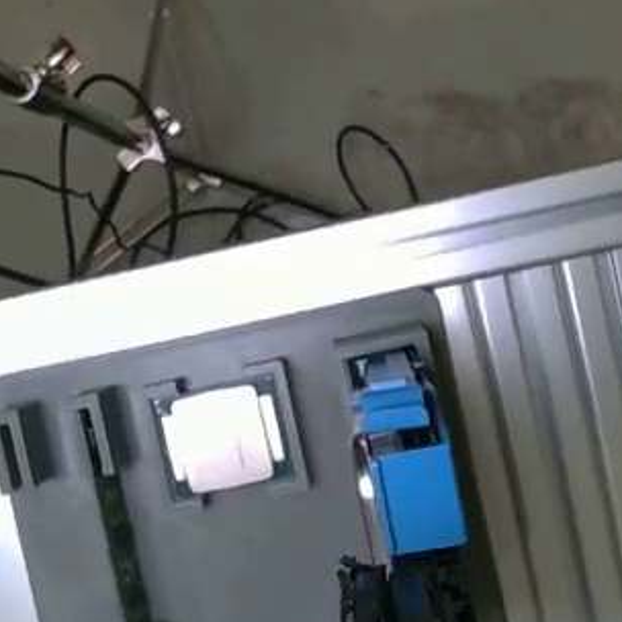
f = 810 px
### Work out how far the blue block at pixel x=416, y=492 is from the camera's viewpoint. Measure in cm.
20.2 centimetres

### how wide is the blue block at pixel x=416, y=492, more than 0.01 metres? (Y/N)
Y

